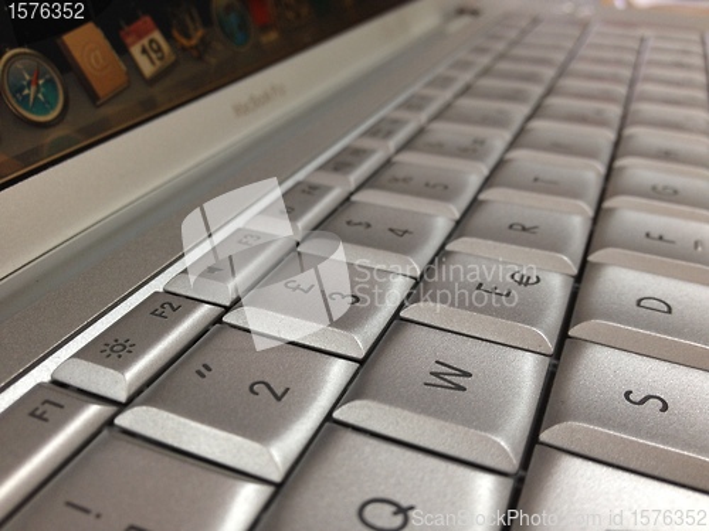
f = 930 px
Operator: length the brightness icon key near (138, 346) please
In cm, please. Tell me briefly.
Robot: 1.5cm or so.
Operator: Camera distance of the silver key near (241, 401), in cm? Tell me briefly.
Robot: That's 8.2cm.
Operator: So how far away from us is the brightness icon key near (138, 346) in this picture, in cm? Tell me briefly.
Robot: Close to 8.7cm.
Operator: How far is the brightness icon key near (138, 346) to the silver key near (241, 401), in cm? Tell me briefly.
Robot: 1.2cm
